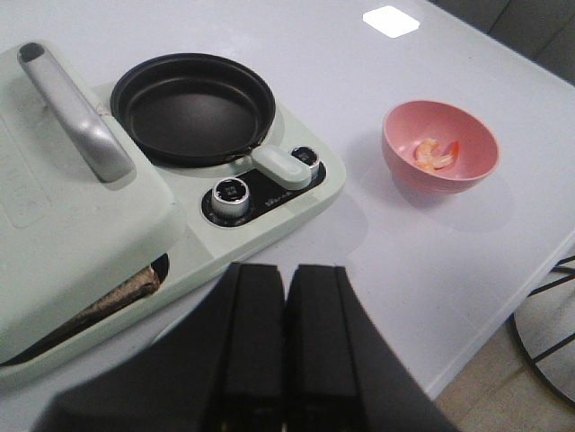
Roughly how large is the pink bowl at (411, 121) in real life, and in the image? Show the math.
Real span ≈ 13.8 cm
Opposite edges: (383, 147), (498, 147)
Span in pixels = 498 - 383 = 115 px
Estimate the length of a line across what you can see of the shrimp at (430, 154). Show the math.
Real span ≈ 4.9 cm
Opposite edges: (415, 153), (455, 158)
Span in pixels = sqrt((455 - 415)^2 + (158 - 153)^2) = 40 px
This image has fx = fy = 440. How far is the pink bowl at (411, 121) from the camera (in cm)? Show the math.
Distance = focal length * real span / span in pixels = 440 * 13.8 / 115 = 52.8 cm
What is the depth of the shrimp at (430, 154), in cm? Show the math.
Distance = focal length * real span / span in pixels = 440 * 4.9 / 40 = 53.9 cm
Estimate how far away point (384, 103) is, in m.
0.64
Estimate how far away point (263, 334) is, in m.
0.09
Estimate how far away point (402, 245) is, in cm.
47.6
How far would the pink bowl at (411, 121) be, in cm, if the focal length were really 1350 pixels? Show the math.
Distance = focal length * real span / span in pixels = 1350 * 13.8 / 115 = 162.0 cm
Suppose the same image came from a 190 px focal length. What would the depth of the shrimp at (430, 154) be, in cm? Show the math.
Distance = focal length * real span / span in pixels = 190 * 4.9 / 40 = 23.3 cm
